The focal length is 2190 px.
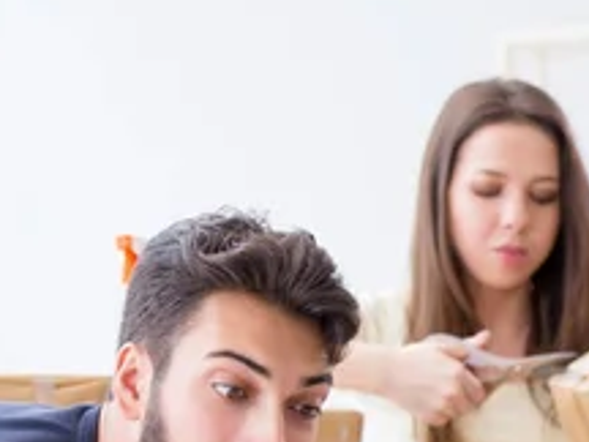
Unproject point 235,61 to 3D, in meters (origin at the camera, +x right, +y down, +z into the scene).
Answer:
(-0.11, -0.31, 4.29)

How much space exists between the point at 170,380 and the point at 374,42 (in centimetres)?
276

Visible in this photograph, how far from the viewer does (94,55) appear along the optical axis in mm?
4320

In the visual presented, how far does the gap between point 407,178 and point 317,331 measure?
2.71 meters

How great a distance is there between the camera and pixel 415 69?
4236 millimetres

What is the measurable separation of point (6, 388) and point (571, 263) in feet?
2.10

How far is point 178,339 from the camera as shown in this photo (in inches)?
60.5

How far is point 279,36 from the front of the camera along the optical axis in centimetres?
428

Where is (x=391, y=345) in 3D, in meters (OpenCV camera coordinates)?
(0.11, 0.14, 2.46)

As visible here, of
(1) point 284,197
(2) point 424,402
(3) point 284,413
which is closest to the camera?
(3) point 284,413

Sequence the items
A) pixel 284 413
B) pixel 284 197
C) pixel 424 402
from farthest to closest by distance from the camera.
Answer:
pixel 284 197, pixel 424 402, pixel 284 413

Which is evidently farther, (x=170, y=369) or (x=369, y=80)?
(x=369, y=80)

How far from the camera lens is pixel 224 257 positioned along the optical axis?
1.52m

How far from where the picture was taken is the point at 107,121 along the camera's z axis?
430 centimetres

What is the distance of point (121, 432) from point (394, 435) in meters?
0.86

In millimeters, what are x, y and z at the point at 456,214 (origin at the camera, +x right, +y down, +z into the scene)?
(178, -7, 2441)

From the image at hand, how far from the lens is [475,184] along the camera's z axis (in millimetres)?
2427

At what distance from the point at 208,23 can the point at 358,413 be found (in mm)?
1977

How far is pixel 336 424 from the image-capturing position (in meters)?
2.40

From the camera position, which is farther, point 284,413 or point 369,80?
point 369,80

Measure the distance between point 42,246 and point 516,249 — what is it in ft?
6.70

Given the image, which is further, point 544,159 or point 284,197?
point 284,197

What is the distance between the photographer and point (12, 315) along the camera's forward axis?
4.30m
